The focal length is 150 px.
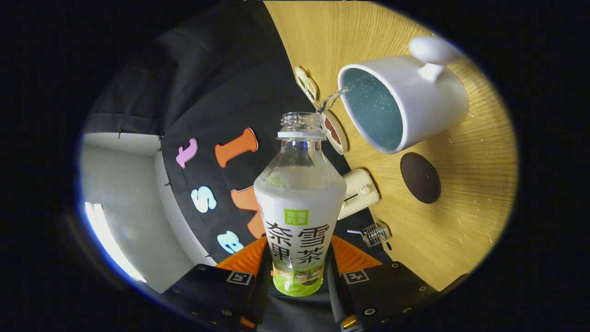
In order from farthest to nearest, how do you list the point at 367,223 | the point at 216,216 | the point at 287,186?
the point at 216,216 → the point at 367,223 → the point at 287,186

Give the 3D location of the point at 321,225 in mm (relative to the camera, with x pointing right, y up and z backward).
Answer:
(13, -37, -84)

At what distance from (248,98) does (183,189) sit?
0.952 m

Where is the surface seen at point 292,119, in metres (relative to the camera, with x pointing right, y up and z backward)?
(-0.004, 0.036, -0.085)

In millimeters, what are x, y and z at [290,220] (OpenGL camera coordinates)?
(-5, -31, -80)

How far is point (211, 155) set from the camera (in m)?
0.864

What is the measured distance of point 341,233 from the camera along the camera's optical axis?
0.746 meters

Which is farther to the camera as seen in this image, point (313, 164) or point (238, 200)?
point (238, 200)

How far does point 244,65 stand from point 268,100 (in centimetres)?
49.0

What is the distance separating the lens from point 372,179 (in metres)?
0.443

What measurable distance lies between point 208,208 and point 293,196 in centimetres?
106.8

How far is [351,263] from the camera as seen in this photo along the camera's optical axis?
0.279 feet

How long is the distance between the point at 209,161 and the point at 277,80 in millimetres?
744

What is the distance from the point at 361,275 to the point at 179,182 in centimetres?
138.9

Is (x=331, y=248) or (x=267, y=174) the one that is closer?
(x=267, y=174)

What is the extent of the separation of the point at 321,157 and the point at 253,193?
763 millimetres

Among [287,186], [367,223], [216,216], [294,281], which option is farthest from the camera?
[216,216]

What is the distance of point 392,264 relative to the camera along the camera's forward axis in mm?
66

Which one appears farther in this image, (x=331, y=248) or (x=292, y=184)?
(x=331, y=248)

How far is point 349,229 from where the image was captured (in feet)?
2.424

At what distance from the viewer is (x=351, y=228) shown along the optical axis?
2.417 ft

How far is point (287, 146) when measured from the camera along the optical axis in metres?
0.089

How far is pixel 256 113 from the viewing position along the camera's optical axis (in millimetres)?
802
